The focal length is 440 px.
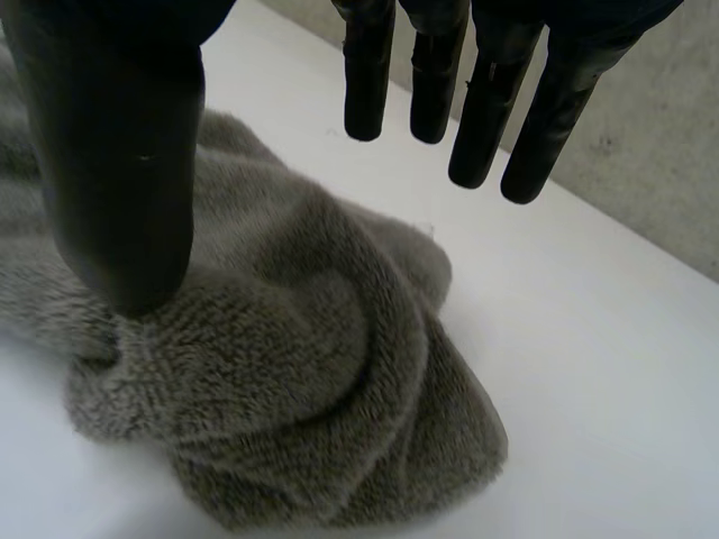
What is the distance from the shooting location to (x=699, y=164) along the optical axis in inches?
20.58

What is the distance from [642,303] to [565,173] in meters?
0.253

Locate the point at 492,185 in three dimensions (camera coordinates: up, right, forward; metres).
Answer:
(0.092, 0.157, 0.507)

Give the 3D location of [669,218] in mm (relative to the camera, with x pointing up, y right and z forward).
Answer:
(60, 399, 558)

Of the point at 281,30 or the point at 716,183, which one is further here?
the point at 281,30

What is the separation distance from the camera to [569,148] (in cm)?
59.7

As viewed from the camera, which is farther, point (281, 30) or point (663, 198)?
point (281, 30)

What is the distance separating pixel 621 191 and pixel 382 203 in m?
0.379

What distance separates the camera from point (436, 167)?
481 millimetres

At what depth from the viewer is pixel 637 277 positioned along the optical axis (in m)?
0.467

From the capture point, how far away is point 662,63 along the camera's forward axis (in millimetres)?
513

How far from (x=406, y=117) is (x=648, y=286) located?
1.126ft

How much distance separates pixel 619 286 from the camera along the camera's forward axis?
0.431 meters

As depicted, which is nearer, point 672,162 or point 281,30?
point 672,162

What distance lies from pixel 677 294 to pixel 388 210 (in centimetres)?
34.1

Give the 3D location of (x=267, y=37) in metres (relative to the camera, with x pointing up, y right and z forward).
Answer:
(0.332, -0.127, 0.640)

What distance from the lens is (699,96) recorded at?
0.503 metres

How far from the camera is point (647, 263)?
0.511 m

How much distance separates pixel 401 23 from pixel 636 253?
1.544 ft

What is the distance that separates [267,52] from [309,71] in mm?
61

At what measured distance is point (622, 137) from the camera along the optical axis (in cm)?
55.8
